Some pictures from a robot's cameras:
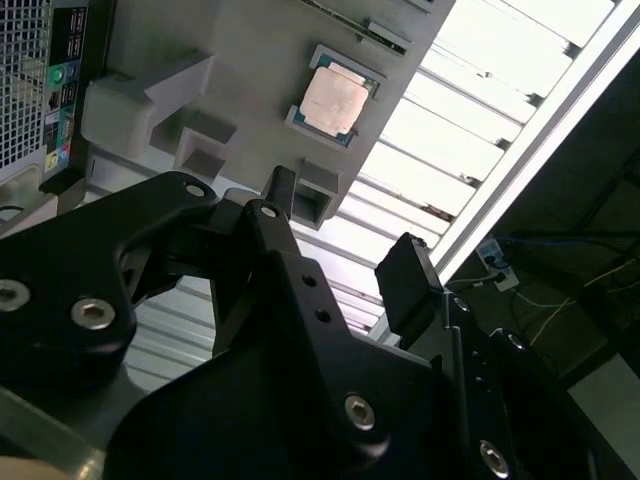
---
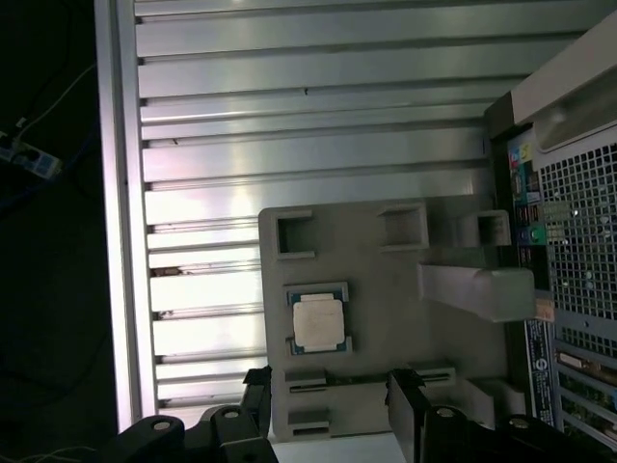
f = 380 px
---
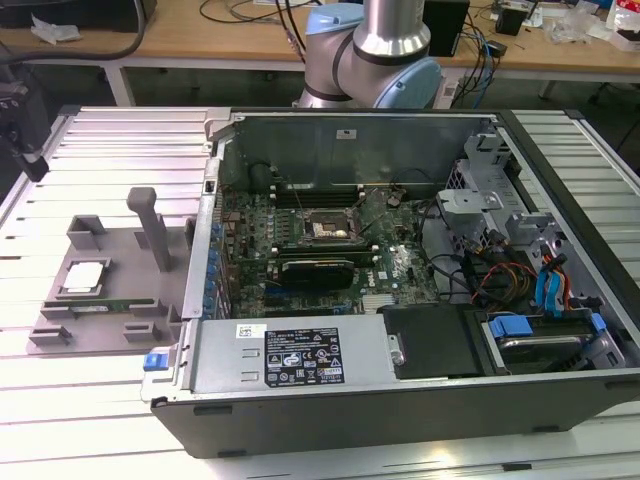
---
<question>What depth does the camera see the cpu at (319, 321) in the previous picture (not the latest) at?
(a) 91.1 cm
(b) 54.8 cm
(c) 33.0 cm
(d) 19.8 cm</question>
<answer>c</answer>
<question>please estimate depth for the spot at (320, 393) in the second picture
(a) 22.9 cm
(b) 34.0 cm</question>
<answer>b</answer>
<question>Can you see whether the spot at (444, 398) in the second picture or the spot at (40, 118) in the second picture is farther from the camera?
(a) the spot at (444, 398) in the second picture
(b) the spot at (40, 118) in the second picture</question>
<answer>b</answer>
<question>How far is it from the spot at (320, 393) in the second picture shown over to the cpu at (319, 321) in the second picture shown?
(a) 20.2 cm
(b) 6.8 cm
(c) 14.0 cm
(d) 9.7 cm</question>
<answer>b</answer>
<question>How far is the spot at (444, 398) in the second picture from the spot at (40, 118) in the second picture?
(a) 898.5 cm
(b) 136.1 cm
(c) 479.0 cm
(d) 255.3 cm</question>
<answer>b</answer>
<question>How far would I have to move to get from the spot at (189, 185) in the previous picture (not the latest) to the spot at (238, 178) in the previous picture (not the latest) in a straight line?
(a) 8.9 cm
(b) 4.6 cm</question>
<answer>b</answer>
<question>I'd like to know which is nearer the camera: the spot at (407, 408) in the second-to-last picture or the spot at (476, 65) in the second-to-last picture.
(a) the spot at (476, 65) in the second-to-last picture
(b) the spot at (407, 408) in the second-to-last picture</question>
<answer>b</answer>
